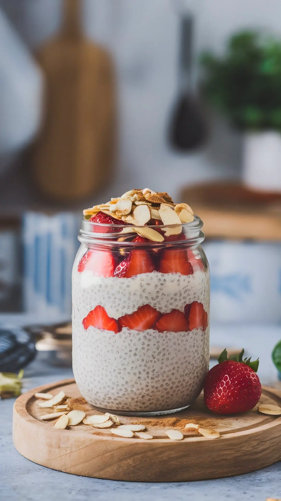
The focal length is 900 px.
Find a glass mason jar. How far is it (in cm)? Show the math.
Position in the image: (140, 318)
Edge pixels: (141, 228), (141, 414)
Size in pixels = 414 − 228 = 186 px
True size ≈ 11.4 cm
Distance from the camera = focal length × true size ÷ size in pixels = 900 × 11.4 ÷ 186 = 55.2 cm
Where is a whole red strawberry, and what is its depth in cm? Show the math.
Position in the image: (232, 385)
Edge pixels: (217, 413), (250, 357)
Size in pixels = √((250 − 217)² + (413 − 357)²) = 65 px
True size ≈ 4.0 cm
Distance from the camera = focal length × true size ÷ size in pixels = 900 × 4.0 ÷ 65 = 55.4 cm
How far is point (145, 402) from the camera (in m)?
0.553
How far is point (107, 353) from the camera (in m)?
0.549
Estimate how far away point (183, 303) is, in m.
0.548
